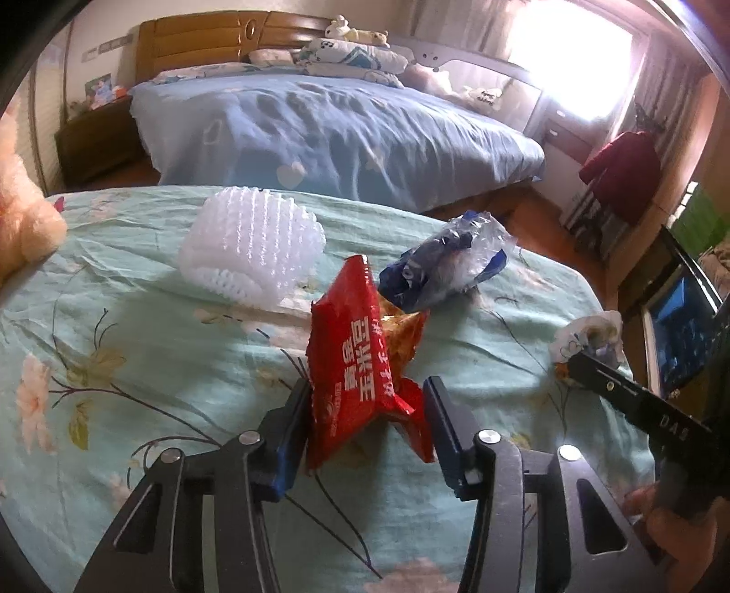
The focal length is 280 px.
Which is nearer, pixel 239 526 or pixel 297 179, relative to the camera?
pixel 239 526

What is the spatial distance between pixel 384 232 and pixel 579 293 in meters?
0.227

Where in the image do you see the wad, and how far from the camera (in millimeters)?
(588,337), 158 millimeters

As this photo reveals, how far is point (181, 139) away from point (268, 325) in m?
0.346

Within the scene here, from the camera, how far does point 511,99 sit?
1.215 metres

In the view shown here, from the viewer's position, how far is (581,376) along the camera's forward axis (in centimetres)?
14.8

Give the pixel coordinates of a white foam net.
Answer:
[251,246]

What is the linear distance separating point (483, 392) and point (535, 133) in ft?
6.050

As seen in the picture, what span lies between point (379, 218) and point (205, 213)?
15.0 centimetres

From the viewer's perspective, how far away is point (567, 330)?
0.564ft

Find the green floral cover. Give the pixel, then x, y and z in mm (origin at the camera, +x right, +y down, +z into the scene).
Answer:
(136, 342), at (-134, 17, 119)

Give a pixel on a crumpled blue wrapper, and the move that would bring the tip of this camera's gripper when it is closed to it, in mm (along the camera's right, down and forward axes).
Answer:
(447,264), offset (47, -64, 34)

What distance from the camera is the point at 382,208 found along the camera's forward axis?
9.83 inches

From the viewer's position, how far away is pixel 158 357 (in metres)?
0.119

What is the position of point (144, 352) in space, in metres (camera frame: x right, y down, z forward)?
(-0.125, 0.022, 0.118)

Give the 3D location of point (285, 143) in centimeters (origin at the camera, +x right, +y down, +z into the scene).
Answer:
(-10.1, -20.2, 28.0)

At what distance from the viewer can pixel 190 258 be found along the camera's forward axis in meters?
0.123

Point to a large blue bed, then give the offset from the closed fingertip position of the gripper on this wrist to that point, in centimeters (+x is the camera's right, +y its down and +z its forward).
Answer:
[319, 127], offset (-6.7, -27.8, 17.7)

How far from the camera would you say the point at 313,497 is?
10.1 centimetres

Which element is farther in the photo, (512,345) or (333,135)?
(333,135)

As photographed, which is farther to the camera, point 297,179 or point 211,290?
point 297,179

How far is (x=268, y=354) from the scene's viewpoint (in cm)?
13.9

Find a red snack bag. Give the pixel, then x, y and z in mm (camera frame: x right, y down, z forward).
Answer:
(356, 365), at (-4, 16, 89)
